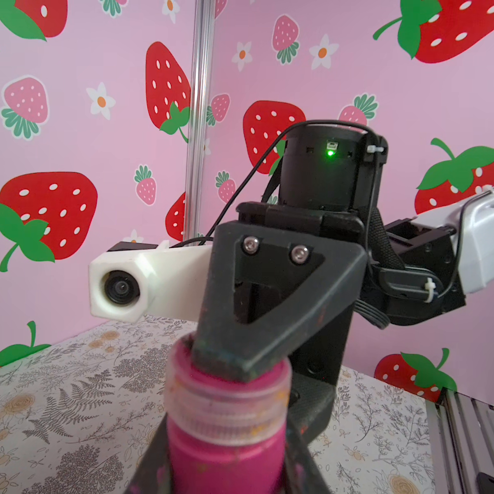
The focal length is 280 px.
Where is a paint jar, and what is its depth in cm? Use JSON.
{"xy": [203, 397], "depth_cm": 6.5}
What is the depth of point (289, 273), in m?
0.109
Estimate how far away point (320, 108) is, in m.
0.629
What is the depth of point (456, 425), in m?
0.516
